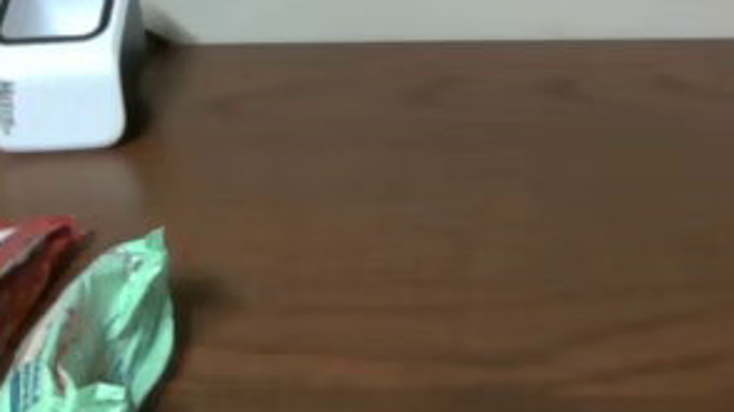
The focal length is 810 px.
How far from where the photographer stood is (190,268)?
0.391 m

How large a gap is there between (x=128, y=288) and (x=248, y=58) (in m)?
0.311

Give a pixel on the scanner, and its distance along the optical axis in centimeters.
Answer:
(56,18), 48.3 centimeters

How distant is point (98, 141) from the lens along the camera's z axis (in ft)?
1.589

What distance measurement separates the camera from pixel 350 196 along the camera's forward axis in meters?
0.437

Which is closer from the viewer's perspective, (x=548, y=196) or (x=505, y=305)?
(x=505, y=305)

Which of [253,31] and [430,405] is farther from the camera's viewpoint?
[253,31]

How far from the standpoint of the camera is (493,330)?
1.139 ft

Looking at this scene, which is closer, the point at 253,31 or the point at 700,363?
the point at 700,363

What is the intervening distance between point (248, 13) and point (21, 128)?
0.195 m

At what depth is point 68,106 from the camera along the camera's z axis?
0.470 meters

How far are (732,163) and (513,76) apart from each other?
15.7 centimetres

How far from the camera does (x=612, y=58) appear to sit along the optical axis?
1.844 feet

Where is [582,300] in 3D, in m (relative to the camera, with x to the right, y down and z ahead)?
(0.095, 0.041, 0.360)

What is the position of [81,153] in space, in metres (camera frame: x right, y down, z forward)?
(-0.172, -0.032, 0.484)

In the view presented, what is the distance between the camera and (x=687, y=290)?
36.3cm

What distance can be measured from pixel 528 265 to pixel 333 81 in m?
0.226

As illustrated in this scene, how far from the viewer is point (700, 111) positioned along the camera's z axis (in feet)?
1.628
